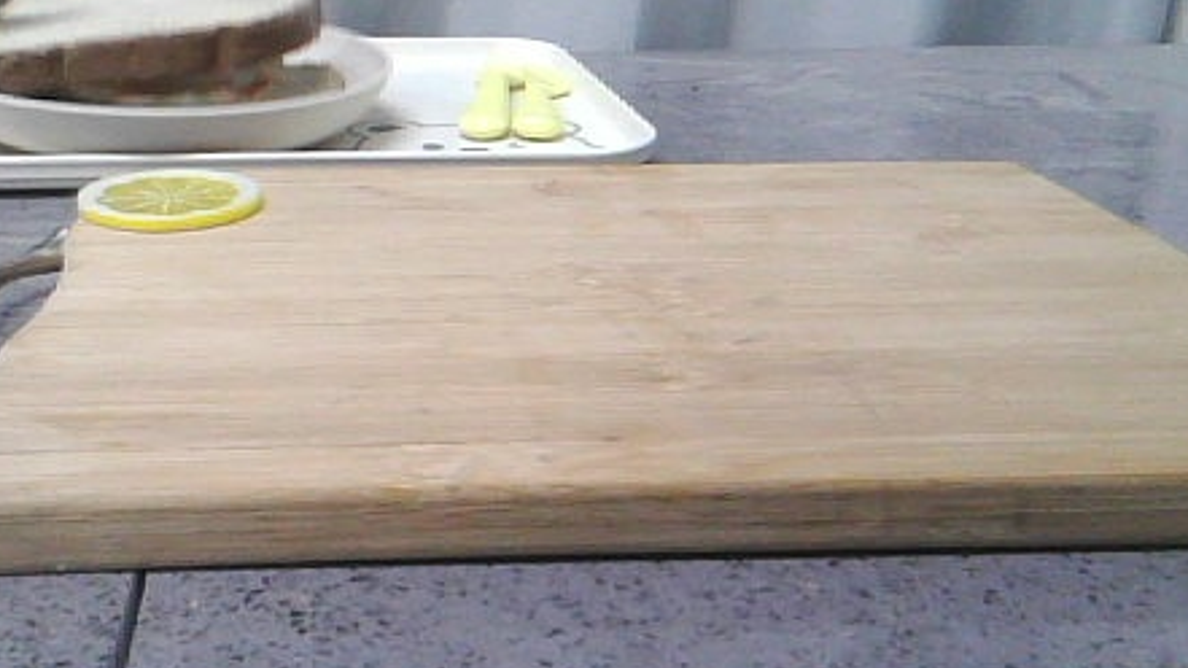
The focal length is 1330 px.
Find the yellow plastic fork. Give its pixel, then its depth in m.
(483, 119), 0.563 m
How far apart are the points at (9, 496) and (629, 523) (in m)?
0.118
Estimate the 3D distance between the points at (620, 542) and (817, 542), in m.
0.039
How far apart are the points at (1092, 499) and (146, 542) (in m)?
0.185
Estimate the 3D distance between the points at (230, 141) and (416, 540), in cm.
27.6
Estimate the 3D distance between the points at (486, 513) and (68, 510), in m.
0.079
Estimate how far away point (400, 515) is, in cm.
25.4
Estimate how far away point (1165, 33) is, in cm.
81.8
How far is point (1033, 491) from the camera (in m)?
0.259
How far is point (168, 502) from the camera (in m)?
0.251
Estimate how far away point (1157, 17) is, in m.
0.820
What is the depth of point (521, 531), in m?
0.257
